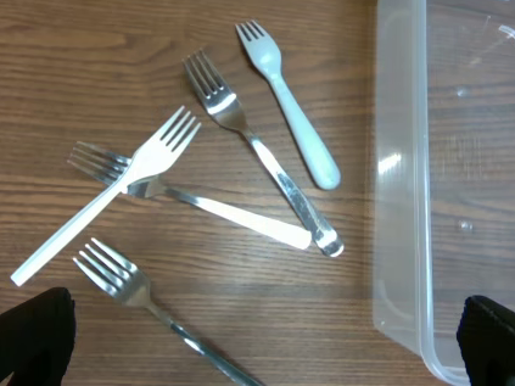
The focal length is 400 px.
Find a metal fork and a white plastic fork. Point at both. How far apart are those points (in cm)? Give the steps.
Metal fork: pixel (217, 98), depth ~ 31.5 cm
White plastic fork: pixel (258, 43), depth ~ 32.8 cm
Offset across the image ~ 5.8 cm
Depth offset = 32.8 - 31.5 = 1.3 cm
Straight-line distance = sqrt(offset across the image**2 + depth offset**2) = sqrt(5.8**2 + 1.3**2) = 5.9 cm
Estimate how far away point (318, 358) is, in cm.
28.8
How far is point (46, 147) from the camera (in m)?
0.294
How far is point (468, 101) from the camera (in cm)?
35.7
